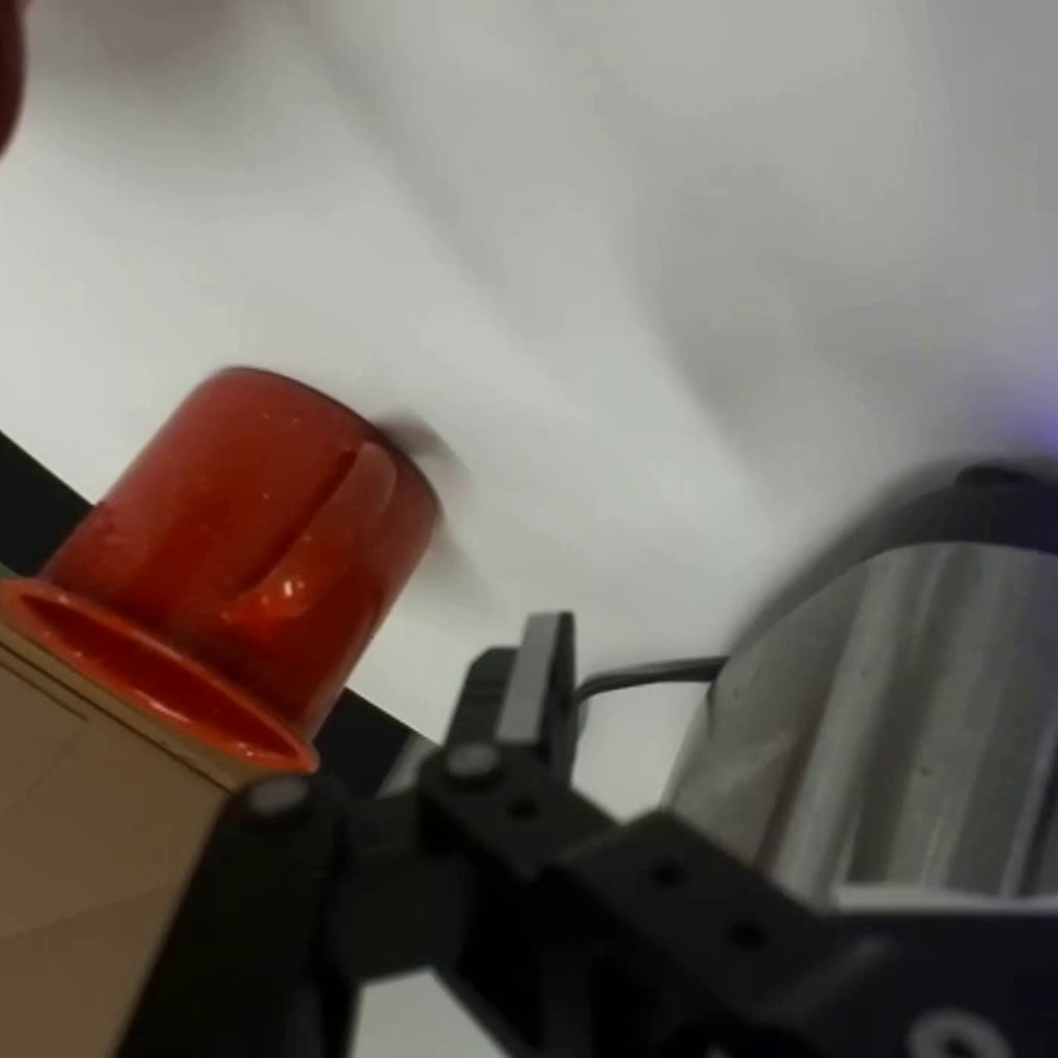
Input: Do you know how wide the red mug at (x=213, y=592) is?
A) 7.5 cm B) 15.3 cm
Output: A)
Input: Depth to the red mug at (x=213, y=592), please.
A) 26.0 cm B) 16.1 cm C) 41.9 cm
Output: A)
